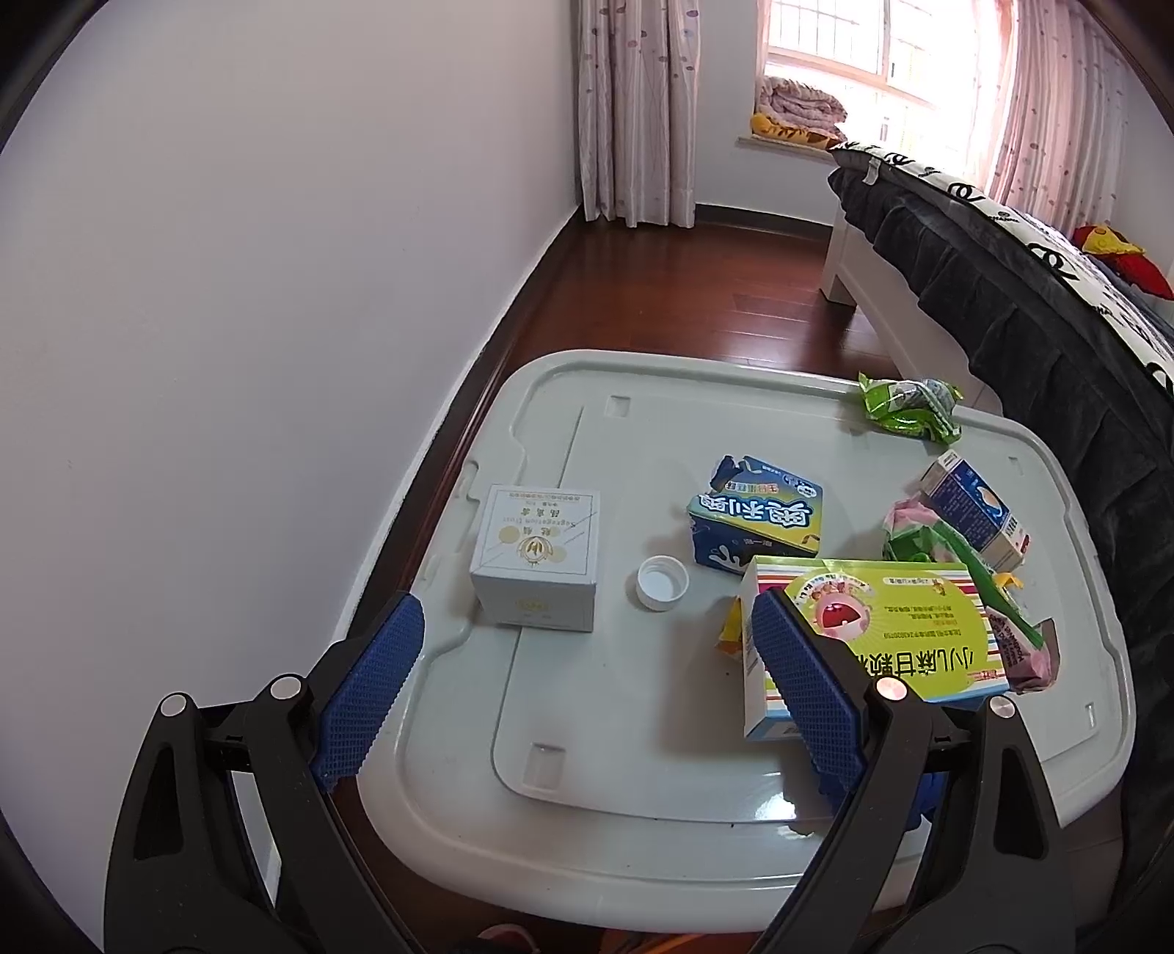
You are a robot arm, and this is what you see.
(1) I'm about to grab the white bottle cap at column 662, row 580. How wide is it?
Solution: 3 cm
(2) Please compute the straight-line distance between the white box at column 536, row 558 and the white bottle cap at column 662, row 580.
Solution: 10 cm
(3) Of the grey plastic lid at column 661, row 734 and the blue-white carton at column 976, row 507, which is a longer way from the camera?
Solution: the blue-white carton
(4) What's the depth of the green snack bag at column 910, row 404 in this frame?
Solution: 34 cm
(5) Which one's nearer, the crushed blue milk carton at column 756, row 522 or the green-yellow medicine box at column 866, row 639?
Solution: the green-yellow medicine box
